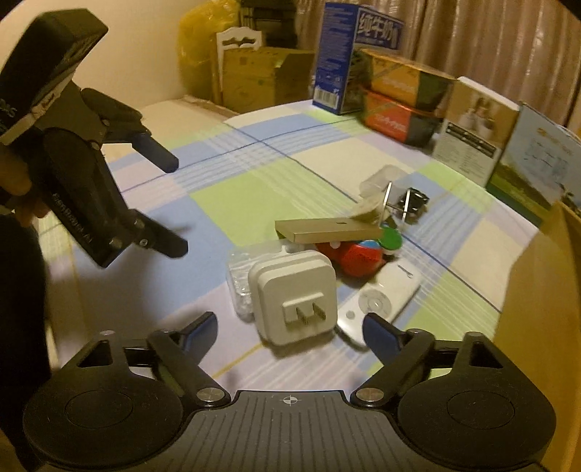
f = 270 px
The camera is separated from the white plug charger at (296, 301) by 18.6 cm.
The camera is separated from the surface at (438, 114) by 44.0 cm.
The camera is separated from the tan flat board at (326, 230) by 23.7 cm.
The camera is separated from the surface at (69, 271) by 23.3 cm.
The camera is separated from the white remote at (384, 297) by 23.7 cm.
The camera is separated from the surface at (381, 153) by 46.7 cm.
